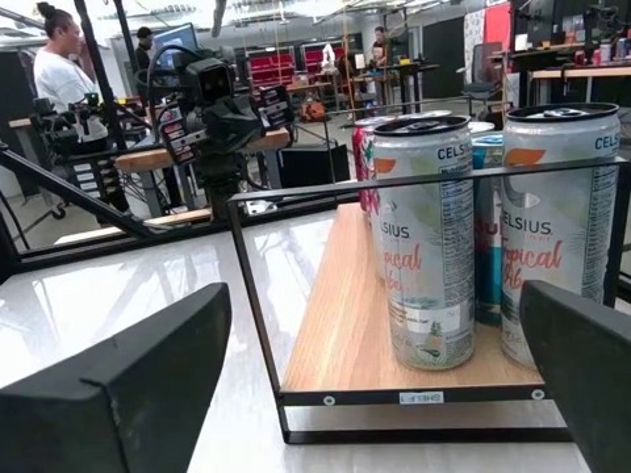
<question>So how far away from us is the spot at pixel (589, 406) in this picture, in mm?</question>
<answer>79 millimeters</answer>
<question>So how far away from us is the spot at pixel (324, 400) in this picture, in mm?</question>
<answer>282 millimeters</answer>
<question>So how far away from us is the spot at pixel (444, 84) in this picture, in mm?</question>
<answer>4428 millimeters</answer>
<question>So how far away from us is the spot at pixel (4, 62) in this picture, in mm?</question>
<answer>3636 millimeters</answer>
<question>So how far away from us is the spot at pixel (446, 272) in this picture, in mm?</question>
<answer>244 millimeters</answer>
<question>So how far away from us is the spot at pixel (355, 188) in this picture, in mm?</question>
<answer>222 millimeters</answer>
